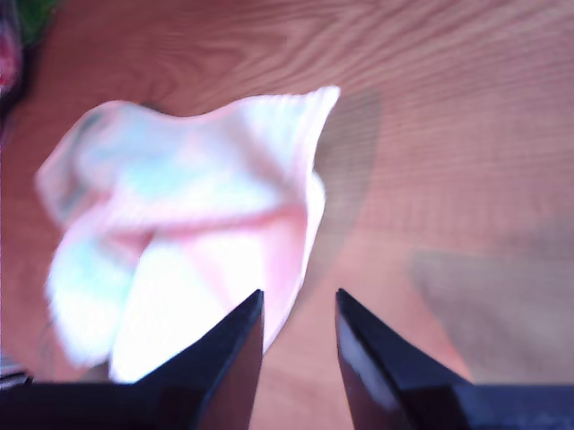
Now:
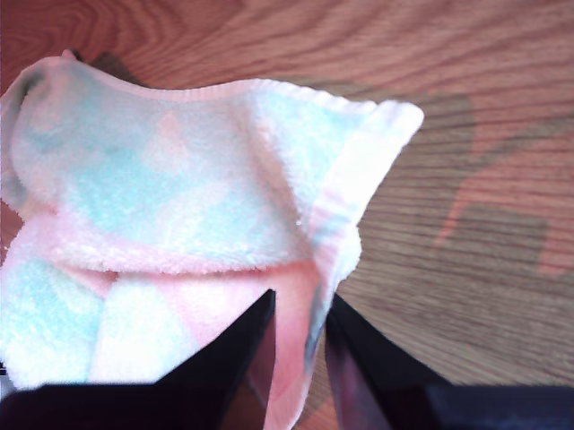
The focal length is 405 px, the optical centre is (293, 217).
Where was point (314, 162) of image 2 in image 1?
[286, 134]
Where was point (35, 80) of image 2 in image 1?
[95, 117]
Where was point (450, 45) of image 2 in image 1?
[363, 61]
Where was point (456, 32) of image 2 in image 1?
[365, 54]
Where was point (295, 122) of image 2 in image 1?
[275, 113]
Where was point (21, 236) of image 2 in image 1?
[73, 224]
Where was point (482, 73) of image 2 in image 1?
[380, 74]
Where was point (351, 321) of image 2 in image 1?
on the gripper
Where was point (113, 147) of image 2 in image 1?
[151, 152]
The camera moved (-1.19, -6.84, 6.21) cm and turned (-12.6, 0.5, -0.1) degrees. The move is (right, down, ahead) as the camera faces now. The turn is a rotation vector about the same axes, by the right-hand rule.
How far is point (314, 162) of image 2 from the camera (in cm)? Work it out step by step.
Match in image 1: (286, 134)
Lens distortion: small
Without the rotation = (286, 134) rotated by (12.6, -0.5, 0.1) degrees = (282, 35)
Disparity in y = 35 - 162 = -127 px
Pixels from centre = 35 - 217 = -182 px
Depth = (focal length · move down - pixels from centre · move ahead) / disparity = (405 · (-6.84) - (-182) · 6.21) / (-127) = (-2770.2 - (-1130.22)) / (-127) = -1639.98 / (-127) = 12.9 cm
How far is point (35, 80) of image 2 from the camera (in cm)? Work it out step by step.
Match in image 1: (95, 117)
Lens distortion: small
Without the rotation = (95, 117) rotated by (12.6, -0.5, 0.1) degrees = (74, 14)
Disparity in y = 14 - 80 = -66 px
Pixels from centre = 14 - 217 = -203 px
Depth = (focal length · move down - pixels from centre · move ahead) / disparity = (405 · (-6.84) - (-203) · 6.21) / (-66) = (-2770.2 - (-1260.63)) / (-66) = -1509.57 / (-66) = 22.9 cm
